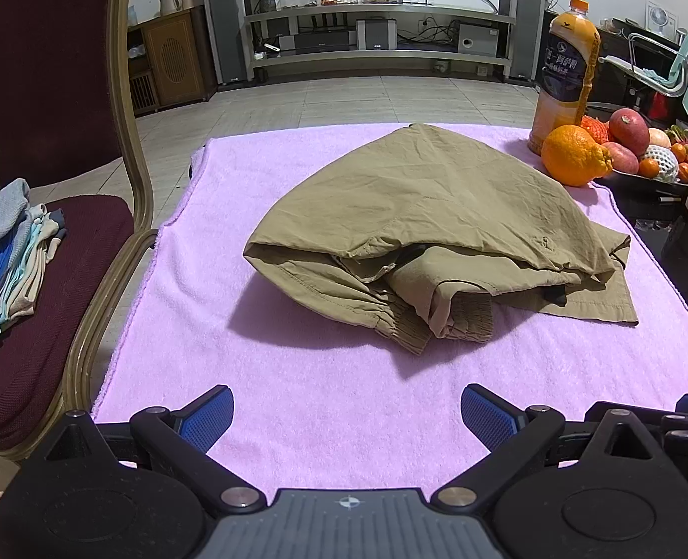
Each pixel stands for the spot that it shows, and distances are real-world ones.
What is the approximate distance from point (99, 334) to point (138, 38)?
224.8 centimetres

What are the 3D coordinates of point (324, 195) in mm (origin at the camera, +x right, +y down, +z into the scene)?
(-19, -81, 349)

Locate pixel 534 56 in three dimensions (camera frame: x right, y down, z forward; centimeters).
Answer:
(124.9, -151.0, 190.1)

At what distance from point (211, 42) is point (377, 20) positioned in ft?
3.33

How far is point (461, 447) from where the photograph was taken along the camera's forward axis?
0.25 m

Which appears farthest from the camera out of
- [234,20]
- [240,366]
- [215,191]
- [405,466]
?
[234,20]

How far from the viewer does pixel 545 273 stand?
31.1 cm

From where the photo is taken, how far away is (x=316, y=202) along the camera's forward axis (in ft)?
1.12

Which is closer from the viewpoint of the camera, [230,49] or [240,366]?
[240,366]

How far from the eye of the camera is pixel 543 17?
5.539 ft

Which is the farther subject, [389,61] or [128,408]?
[389,61]

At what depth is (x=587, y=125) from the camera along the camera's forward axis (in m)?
0.51

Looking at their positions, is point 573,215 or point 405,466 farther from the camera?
point 573,215

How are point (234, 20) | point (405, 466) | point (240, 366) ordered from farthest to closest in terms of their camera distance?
1. point (234, 20)
2. point (240, 366)
3. point (405, 466)

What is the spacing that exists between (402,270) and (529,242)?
13.3cm

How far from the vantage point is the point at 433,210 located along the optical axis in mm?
333

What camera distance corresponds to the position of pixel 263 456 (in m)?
0.25

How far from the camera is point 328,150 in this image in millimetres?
570

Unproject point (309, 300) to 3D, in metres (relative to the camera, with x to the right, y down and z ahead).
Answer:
(-0.028, 0.017, 0.299)

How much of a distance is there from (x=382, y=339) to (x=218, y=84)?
236.8 centimetres

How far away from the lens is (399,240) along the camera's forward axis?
1.008ft

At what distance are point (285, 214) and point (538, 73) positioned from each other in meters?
2.53

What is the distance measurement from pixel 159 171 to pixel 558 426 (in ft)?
5.42
